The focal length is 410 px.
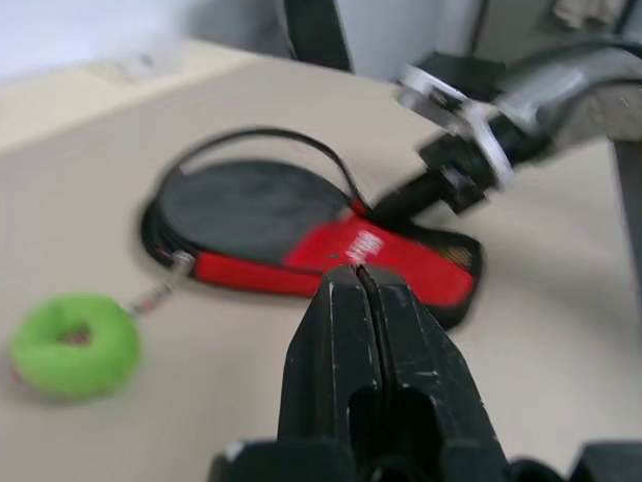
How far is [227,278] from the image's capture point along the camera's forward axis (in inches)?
11.06

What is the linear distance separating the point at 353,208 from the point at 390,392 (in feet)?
0.97

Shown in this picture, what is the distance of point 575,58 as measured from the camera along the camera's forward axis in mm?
285

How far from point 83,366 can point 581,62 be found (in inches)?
14.32

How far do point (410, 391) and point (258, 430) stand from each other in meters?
0.17

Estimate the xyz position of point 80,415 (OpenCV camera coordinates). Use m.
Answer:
(-0.122, 0.089, 0.206)

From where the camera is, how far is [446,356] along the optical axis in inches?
2.62

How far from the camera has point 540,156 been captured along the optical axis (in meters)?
0.30

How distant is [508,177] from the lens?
11.24 inches

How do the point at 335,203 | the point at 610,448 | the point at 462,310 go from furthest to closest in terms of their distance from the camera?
the point at 335,203
the point at 462,310
the point at 610,448

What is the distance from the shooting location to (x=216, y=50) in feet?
2.65

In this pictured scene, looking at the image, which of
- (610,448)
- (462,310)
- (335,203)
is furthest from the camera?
(335,203)

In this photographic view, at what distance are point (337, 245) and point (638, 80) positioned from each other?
0.23m

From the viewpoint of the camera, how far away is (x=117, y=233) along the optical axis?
1.071ft

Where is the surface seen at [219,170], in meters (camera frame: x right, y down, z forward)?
(-0.095, -0.066, 0.385)

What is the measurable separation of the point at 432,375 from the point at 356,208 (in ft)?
0.96

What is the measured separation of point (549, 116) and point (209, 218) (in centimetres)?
26.1

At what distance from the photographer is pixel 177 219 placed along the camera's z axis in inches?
12.49

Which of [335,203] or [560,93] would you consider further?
[335,203]

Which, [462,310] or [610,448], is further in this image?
[462,310]

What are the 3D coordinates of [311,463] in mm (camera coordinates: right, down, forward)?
(-1, 27, 49)

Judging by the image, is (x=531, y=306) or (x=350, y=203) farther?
(x=350, y=203)

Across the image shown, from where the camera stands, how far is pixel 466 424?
6.0cm
